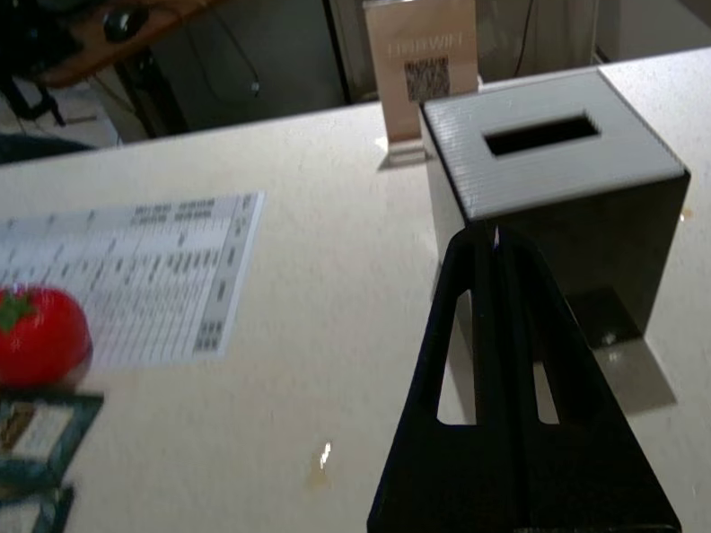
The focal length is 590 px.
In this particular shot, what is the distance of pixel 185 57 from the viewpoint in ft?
5.857

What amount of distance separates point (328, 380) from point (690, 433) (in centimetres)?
25.5

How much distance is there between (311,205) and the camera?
0.585 meters

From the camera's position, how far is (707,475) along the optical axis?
334 millimetres

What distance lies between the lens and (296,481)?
39.2 cm

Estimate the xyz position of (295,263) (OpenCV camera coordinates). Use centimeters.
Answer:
(-5.2, -0.3, 53.3)

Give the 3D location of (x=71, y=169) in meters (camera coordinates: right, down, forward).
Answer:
(-0.314, -0.109, 0.703)

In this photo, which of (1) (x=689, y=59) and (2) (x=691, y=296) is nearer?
(2) (x=691, y=296)

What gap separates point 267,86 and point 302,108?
131mm

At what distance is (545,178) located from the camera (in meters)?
0.321

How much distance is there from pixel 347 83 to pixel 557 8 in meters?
0.710

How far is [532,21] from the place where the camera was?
178.6 centimetres

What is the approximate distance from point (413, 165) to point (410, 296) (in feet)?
0.583

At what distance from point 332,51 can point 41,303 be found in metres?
1.583

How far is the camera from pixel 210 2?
1162 millimetres

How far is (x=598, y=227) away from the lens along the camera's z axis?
32.6cm

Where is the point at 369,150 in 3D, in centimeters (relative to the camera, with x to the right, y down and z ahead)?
(1.6, -12.4, 63.2)

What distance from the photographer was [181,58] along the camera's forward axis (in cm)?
178.1

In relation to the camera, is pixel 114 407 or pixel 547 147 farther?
pixel 114 407

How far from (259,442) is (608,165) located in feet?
0.964

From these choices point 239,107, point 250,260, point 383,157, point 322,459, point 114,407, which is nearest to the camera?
point 322,459

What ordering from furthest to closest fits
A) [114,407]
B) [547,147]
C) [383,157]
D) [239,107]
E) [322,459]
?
[239,107], [383,157], [114,407], [322,459], [547,147]

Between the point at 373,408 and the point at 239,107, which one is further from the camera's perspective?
the point at 239,107
